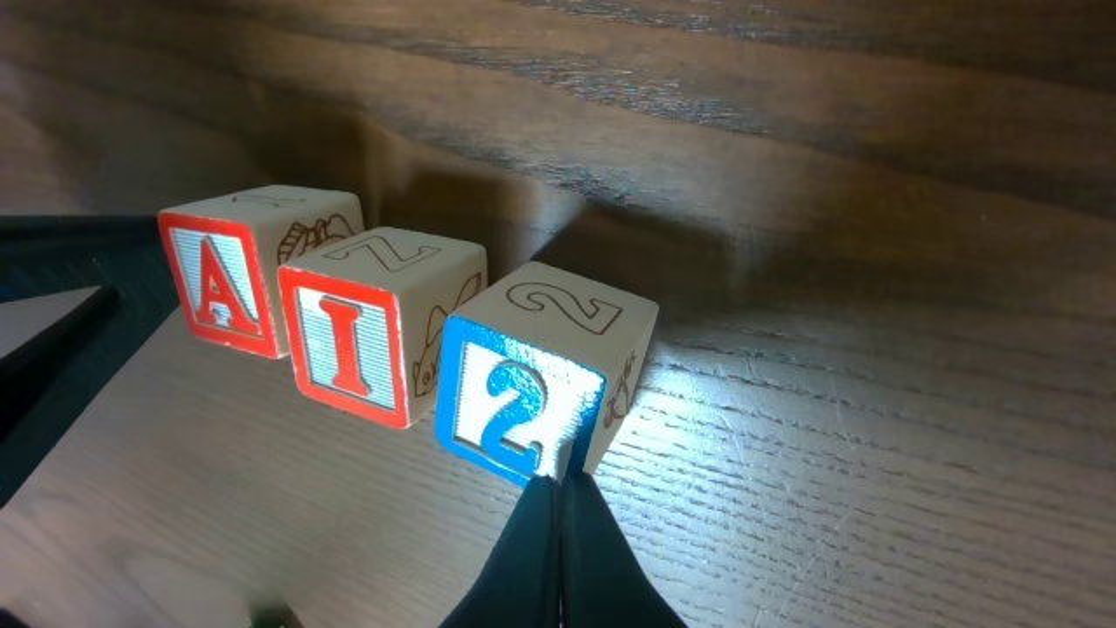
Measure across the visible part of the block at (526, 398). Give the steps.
Physical size: about 4.0 cm
Edge pixels: (501, 476), (569, 272)
Size in pixels = sqrt((569 - 501)^2 + (476 - 272)^2) = 215 px
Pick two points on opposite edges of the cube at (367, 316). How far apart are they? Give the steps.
Physical size: about 4.0 cm
Edge pixels: (335, 407), (400, 228)
Size in pixels = sqrt((400 - 335)^2 + (407 - 228)^2) = 190 px
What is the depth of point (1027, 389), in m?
0.09
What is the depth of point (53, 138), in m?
0.18
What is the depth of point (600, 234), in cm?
11.1
